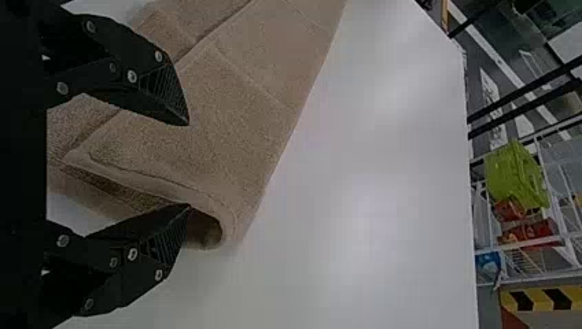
[request] Estimate depth: pixel (456, 161). Measure in centimeters.
[reply] 57.8cm.
[request] Estimate depth: pixel (175, 184). Measure in centimeters.
[reply] 25.0cm.
[request] Estimate depth: pixel (345, 183). Measure in centimeters.
[reply] 37.5cm.
[request] Estimate depth: pixel (422, 54). Measure in centimeters.
[reply] 72.1cm.
[request] Estimate depth: pixel (497, 221). Measure in centimeters.
[reply] 154.3cm.
[request] Estimate depth: pixel (319, 150). Measure in centimeters.
[reply] 37.4cm.
